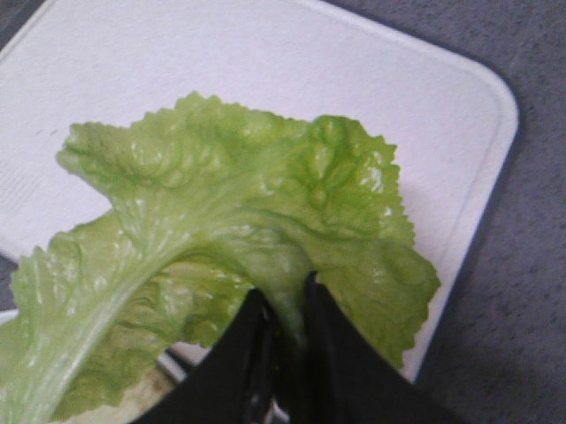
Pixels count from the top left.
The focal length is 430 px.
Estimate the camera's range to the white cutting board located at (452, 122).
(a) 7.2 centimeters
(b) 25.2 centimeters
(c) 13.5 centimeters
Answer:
b
